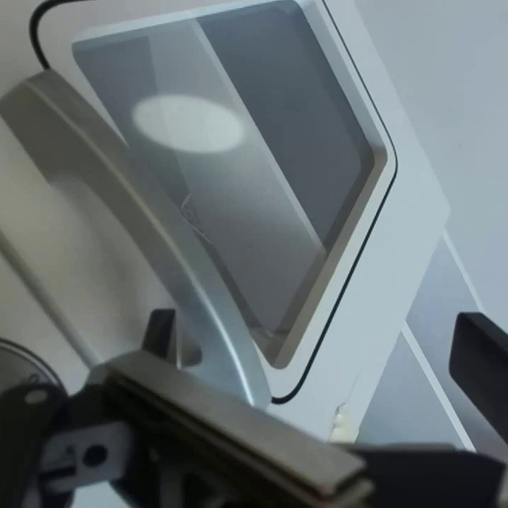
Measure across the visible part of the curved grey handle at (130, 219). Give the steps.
Actual size ≈ 12.2 cm
Opposite edges: (26, 80), (267, 403)
Size in pixels = √((267 − 26)² + (403 − 80)²) = 403 px
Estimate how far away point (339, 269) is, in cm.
25.8
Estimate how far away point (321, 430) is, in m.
0.219
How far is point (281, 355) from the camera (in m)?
0.221
